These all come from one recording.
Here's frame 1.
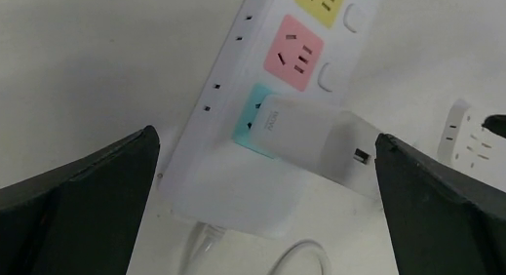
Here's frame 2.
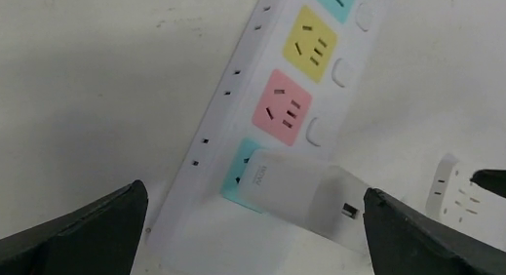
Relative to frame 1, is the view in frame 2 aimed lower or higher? higher
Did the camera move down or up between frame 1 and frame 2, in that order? up
